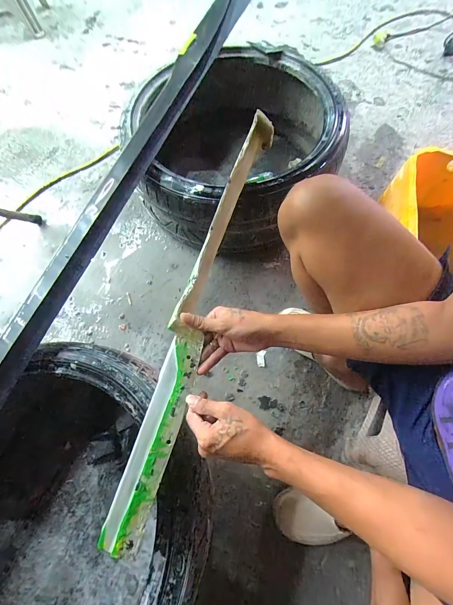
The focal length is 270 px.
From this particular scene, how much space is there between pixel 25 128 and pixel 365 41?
1514 mm

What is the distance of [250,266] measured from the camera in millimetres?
846

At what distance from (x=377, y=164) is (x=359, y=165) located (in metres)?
0.072

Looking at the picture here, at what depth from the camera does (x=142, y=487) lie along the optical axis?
380 mm

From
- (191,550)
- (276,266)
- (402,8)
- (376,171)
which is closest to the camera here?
(191,550)

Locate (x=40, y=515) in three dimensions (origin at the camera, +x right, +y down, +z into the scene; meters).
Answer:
(-0.432, 0.493, 0.642)

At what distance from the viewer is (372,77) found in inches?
42.50

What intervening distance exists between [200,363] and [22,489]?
1.924 ft

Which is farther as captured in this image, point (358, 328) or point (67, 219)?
point (67, 219)

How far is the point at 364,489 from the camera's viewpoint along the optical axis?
0.315m

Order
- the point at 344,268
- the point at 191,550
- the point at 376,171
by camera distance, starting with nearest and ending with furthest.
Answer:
the point at 344,268, the point at 191,550, the point at 376,171

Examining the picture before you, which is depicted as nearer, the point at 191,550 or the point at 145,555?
the point at 191,550

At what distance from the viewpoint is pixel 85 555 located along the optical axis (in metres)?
0.608

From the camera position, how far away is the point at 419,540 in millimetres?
272

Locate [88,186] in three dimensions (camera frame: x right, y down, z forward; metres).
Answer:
(-0.523, -0.442, 1.032)

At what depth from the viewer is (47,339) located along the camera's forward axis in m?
0.785

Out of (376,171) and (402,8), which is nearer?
(376,171)

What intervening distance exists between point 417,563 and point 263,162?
1.076m

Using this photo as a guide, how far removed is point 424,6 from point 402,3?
0.119m

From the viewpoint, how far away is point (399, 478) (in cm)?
48.7

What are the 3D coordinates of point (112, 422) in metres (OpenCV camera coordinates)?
(-0.295, 0.308, 0.709)

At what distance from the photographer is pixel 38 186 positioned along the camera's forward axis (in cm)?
105.5

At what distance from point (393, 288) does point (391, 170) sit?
775mm
